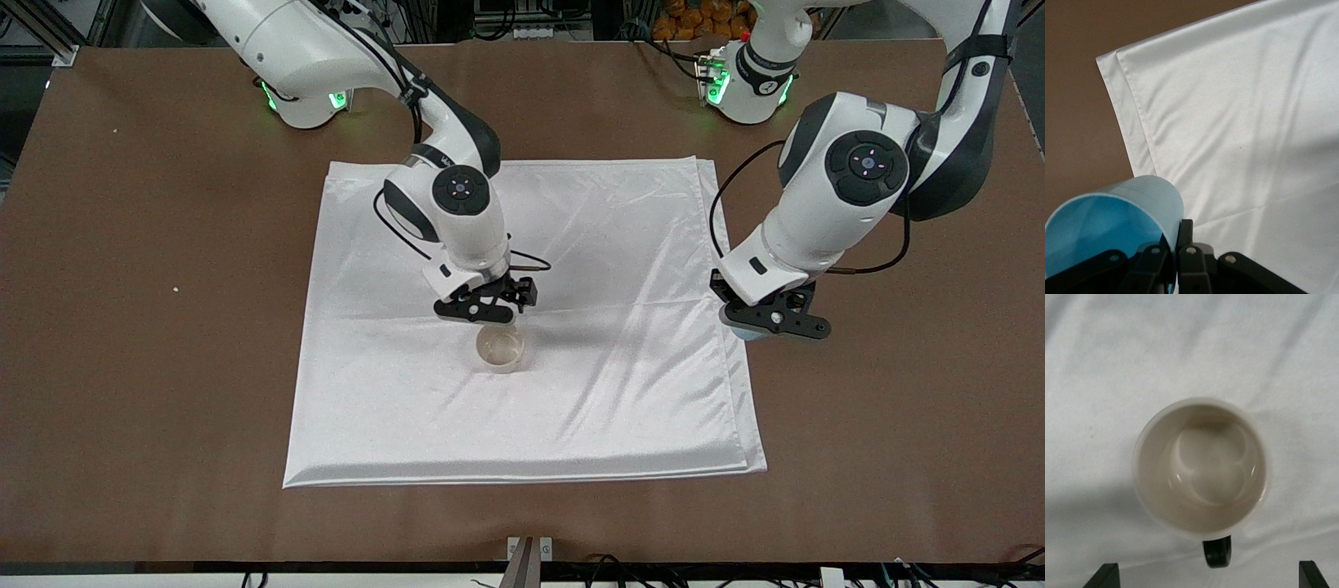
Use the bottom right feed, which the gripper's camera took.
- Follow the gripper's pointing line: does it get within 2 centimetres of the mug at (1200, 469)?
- No
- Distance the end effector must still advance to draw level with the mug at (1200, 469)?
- Around 4.6 inches forward.
